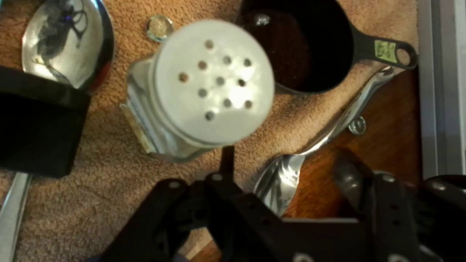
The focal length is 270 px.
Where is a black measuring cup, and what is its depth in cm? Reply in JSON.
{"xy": [296, 43], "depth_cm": 21.9}
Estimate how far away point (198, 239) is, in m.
0.184
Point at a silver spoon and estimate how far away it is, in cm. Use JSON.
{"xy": [282, 178], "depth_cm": 20.3}
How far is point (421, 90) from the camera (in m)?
0.293
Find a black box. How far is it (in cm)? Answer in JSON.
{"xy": [40, 123], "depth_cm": 13.2}
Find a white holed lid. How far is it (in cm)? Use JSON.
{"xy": [214, 82], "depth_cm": 8.4}
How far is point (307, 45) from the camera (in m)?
0.225
